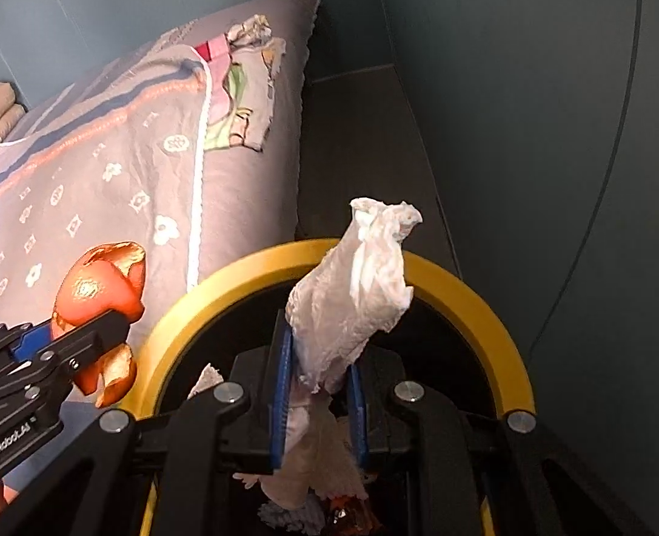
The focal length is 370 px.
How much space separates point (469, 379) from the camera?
230 mm

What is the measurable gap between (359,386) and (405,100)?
143.6 centimetres

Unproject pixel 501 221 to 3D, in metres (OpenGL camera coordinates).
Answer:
(0.233, 0.058, -0.465)

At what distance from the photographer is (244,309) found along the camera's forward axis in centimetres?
29.3

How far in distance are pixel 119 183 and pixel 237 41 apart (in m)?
0.483

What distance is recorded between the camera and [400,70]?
1.325 metres

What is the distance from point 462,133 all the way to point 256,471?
0.625 metres

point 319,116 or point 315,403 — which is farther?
point 319,116

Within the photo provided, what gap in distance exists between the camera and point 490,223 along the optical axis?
0.520 m

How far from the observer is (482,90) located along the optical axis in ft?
1.345

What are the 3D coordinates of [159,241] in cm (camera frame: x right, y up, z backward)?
(-20.6, 2.9, -41.9)

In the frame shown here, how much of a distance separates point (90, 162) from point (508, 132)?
0.726 metres

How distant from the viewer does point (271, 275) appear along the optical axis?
0.930 feet

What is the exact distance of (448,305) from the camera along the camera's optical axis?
0.765 ft

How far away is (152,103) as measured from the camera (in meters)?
0.634

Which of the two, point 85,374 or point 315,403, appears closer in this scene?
point 315,403

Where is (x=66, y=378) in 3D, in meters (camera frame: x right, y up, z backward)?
(-0.110, -0.051, -0.125)

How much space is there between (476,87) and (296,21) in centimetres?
89.0

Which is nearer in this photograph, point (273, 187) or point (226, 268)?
point (226, 268)

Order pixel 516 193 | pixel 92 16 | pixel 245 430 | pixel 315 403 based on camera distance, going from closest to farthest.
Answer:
pixel 245 430
pixel 315 403
pixel 516 193
pixel 92 16

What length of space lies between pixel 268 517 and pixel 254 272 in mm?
231

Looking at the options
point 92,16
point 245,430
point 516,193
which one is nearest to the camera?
point 245,430

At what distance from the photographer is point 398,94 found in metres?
1.359
